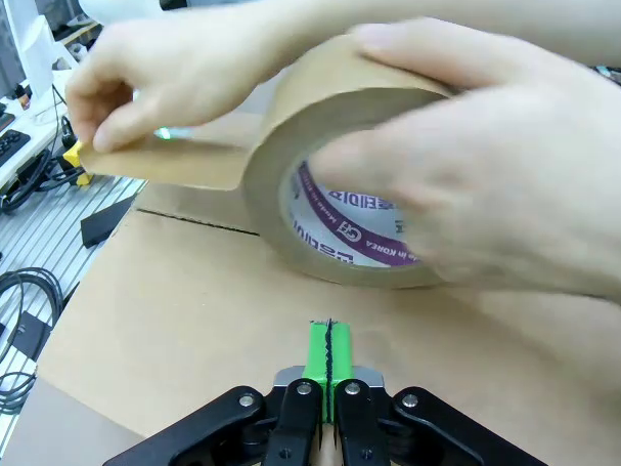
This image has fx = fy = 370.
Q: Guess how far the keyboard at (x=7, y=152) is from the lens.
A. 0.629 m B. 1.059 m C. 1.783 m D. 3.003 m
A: A
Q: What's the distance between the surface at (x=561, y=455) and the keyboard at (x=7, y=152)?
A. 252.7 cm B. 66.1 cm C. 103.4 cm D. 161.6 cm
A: C
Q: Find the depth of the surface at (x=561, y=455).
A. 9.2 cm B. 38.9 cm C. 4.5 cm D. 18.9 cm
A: D
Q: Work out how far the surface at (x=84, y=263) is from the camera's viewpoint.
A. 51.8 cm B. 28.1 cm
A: A
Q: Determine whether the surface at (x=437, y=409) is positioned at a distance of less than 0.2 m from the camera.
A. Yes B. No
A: A
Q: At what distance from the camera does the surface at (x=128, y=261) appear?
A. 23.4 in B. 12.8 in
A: B
